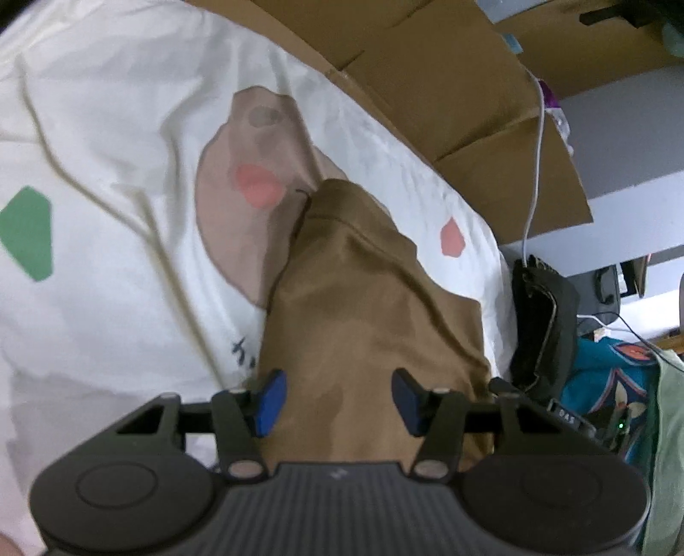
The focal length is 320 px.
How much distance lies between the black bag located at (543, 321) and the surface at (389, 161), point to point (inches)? 12.9 inches.
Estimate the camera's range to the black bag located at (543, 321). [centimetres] 41.0 centimetres.
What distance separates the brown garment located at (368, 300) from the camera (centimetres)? 22.8 centimetres.
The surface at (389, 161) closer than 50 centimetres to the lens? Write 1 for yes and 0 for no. 1
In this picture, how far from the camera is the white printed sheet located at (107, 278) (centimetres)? 12.6 centimetres.
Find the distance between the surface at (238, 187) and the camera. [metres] 0.188 metres.
